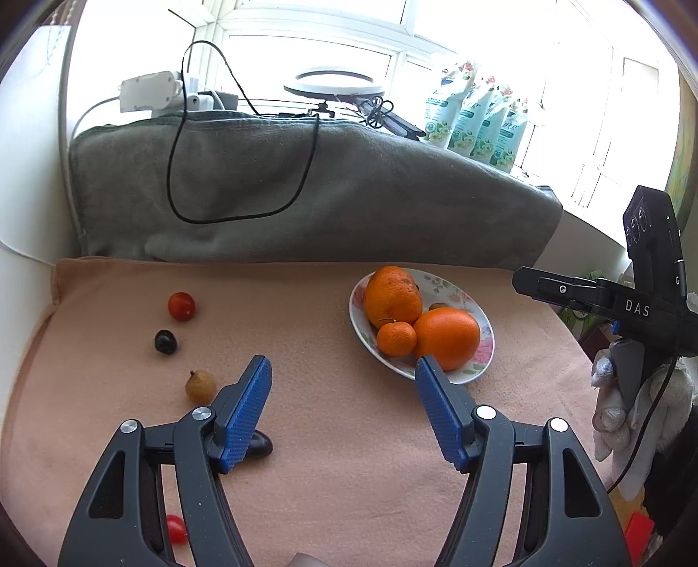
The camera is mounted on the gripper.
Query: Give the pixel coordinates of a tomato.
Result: (181,305)
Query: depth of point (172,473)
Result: 14 centimetres
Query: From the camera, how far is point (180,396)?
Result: 19 centimetres
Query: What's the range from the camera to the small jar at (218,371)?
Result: No small jar visible
